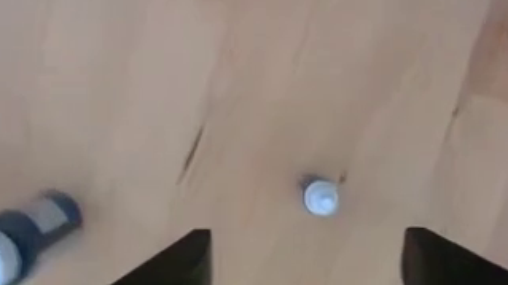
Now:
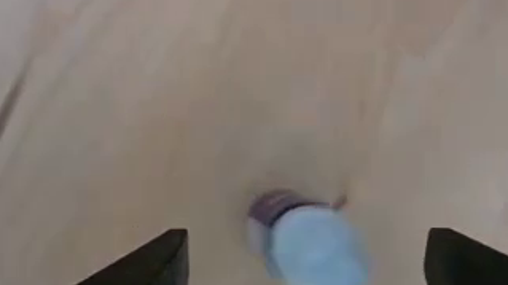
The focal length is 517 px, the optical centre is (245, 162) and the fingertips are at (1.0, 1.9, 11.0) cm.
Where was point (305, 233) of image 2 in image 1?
[315, 191]
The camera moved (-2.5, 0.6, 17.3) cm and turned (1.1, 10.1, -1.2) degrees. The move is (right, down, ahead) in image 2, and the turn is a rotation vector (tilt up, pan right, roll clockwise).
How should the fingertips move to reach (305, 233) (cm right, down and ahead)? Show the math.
In image 1: (315, 191)
Lens distortion: small
With the camera's turn undone = (315, 191) rotated by (-1.1, -10.1, 1.2) degrees = (223, 201)
Disparity in x = 223 − 305 = -82 px
Pixels from centre = 223 − 245 = -22 px
Depth = (focal length × move right − pixels from centre × move ahead) ÷ disparity = (517 × (-2.5) − (-22) × 17.3) ÷ (-82) = (-1292.5 − (-380.6)) ÷ (-82) = -911.9 ÷ (-82) = 11.1 cm
Right of the camera = (x − centre x) × depth ÷ focal length = (305 − 245) × 11.1 ÷ 517 = 1.3 cm
Down from the camera = (y − centre y) × depth ÷ focal length = (233 − 162) × 11.1 ÷ 517 = 1.5 cm
From the fingertips = (right, down, depth) − fingertips = (1.3, 1.5, 11.1) − (1.0, 1.9, 11.0) = (0.3, -0.4, 0.1) cm
Would the fingertips close on that exact spot? yes
